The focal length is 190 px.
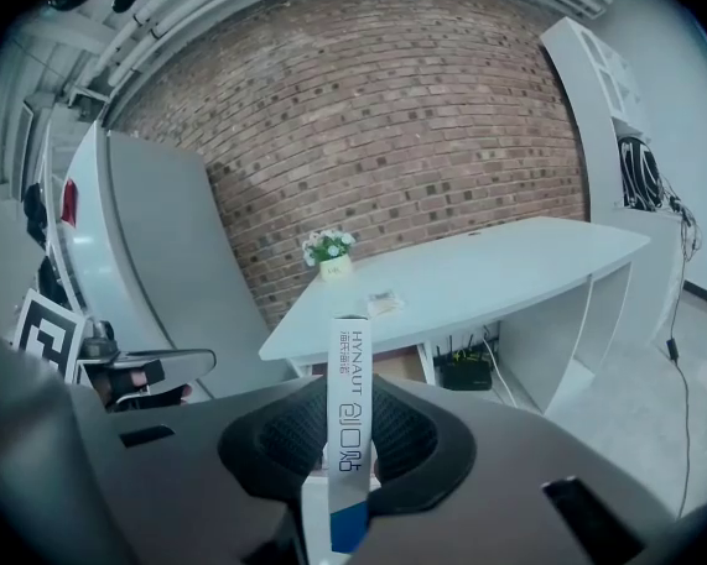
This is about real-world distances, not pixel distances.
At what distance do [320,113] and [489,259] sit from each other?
880 mm

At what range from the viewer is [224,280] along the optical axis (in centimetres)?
72.7

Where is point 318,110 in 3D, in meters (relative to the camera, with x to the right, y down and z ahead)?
(-0.156, -0.753, 0.645)

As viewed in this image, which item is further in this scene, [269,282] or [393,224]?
[269,282]

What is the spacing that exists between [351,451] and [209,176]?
116.9 cm

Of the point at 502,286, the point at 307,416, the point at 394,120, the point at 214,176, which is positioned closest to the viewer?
the point at 307,416

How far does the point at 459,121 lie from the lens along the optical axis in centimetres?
62.7

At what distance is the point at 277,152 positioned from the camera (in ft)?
2.340

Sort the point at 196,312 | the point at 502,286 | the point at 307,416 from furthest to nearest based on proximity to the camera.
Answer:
the point at 196,312 > the point at 502,286 > the point at 307,416

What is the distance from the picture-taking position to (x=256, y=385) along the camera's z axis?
73.4cm

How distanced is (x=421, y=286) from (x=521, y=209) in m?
0.872

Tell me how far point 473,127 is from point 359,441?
1121 mm

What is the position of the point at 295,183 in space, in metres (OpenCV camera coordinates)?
(-0.261, -0.442, 0.764)

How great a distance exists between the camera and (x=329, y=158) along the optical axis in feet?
2.373

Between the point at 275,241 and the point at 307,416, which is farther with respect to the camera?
the point at 275,241

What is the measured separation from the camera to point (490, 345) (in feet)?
2.928

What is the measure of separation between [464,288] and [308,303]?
1.346 feet

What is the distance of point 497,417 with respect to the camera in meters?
0.049

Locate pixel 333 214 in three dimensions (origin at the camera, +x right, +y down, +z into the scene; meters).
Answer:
(-0.089, -0.304, 0.808)

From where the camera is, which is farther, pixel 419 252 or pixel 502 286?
pixel 419 252

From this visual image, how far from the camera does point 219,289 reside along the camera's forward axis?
68.4cm

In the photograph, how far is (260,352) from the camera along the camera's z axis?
0.354 metres
